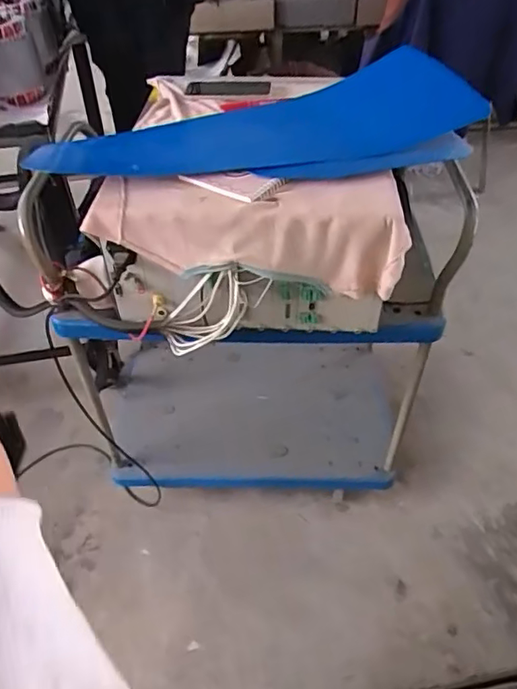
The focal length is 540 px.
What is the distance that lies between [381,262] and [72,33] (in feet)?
3.76

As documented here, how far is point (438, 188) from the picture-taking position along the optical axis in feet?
8.91

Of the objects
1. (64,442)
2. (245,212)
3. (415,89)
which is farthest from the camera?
(64,442)

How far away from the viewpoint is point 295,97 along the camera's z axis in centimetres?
100.1

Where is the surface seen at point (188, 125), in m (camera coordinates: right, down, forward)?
(-0.124, -0.385, 0.953)

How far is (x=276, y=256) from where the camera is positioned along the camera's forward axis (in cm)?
77.3

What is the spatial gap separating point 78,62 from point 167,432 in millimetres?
1097

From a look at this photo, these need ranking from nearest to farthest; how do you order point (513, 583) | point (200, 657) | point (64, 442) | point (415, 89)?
1. point (415, 89)
2. point (200, 657)
3. point (513, 583)
4. point (64, 442)

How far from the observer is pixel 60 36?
1.43m

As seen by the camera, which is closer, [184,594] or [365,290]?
[365,290]

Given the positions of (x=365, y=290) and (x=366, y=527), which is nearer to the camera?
(x=365, y=290)

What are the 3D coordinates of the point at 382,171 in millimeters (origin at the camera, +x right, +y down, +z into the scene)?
(187, -262, 823)

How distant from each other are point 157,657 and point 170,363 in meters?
0.76

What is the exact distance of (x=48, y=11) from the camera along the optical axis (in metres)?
1.31

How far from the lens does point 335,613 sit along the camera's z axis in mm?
1275

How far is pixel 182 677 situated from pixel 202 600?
15.9 centimetres

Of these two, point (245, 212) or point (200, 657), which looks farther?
point (200, 657)

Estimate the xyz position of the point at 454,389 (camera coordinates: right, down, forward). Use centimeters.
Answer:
(62.8, 14.3, 173.2)

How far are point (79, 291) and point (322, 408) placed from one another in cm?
75.9

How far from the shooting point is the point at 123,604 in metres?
1.24

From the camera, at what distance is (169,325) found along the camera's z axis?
0.89 metres

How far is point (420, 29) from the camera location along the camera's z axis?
7.217 ft

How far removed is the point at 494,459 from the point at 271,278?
100.5 cm
